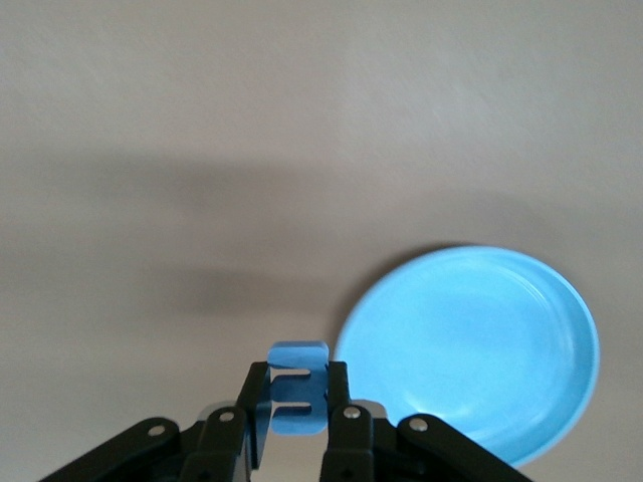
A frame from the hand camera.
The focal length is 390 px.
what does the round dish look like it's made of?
It looks like smooth plastic.
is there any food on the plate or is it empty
it's empty
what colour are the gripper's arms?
The gripper's arms are black.
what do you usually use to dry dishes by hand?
a tea towel
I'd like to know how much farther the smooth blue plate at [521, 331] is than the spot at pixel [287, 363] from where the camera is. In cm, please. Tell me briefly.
Estimated 14.7 cm.
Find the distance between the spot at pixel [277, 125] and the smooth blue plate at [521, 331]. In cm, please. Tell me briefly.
Roughly 24.3 cm.
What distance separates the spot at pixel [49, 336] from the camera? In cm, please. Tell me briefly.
Its depth is about 31.1 cm.
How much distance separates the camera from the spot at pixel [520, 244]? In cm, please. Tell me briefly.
29.0 cm.
